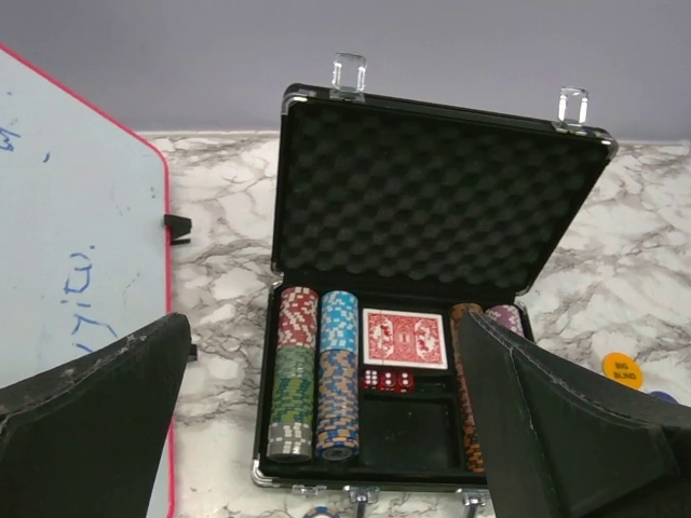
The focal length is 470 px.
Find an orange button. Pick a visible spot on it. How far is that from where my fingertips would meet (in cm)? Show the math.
Where the fingertips would meet: pixel (325, 323), depth ≈ 14.9 cm
Orange button: pixel (619, 367), depth ≈ 55.7 cm
Forward = object depth - fingertip depth = 55.7 - 14.9 = 40.8 cm
Right of the fingertips ≈ 33.2 cm
Down from the fingertips ≈ 10.5 cm
Distance = √(forward² + right² + down²) = √(40.8² + 33.2² + 10.5²) = 53.6 cm
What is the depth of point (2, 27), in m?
0.509
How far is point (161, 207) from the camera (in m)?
0.530
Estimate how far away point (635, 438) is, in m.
0.062
